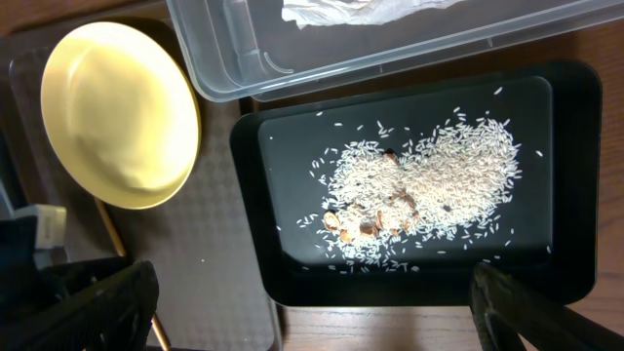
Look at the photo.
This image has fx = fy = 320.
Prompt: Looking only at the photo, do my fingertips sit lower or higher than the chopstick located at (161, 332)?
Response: In the photo, the fingertips appear higher than the chopstick located at (161, 332).

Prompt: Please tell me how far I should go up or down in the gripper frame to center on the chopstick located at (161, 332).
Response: You'd move 28.6 cm down.

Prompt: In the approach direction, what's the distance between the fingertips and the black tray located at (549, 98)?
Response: 17.7 cm more.

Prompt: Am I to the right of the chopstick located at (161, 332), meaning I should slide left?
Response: yes

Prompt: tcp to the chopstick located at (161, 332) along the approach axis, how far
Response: 21.2 cm or so.

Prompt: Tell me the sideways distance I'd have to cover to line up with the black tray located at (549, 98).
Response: About 18.7 cm to the right, I think.

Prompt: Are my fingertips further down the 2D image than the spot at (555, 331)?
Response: No.

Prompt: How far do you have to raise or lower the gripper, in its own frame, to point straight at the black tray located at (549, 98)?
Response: Shift 2.3 cm up.

